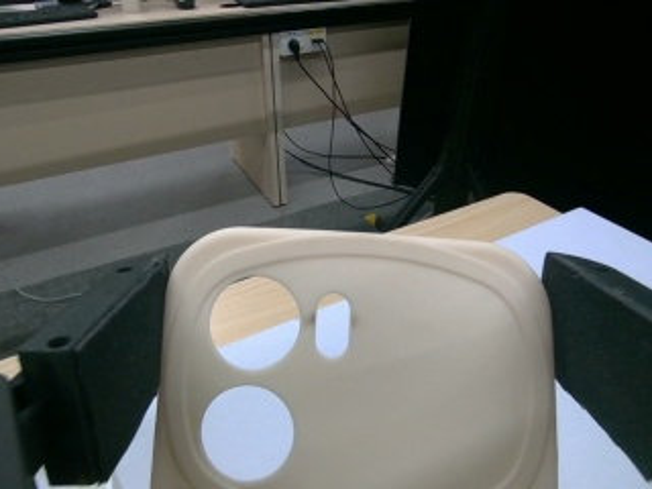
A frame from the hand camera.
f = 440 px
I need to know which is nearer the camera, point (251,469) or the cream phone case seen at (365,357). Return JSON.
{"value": "cream phone case seen at (365,357)"}
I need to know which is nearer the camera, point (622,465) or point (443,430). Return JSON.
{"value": "point (443,430)"}
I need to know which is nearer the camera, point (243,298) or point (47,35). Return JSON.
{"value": "point (243,298)"}
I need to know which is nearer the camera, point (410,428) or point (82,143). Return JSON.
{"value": "point (410,428)"}
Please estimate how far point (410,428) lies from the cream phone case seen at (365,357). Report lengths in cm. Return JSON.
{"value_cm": 1.6}
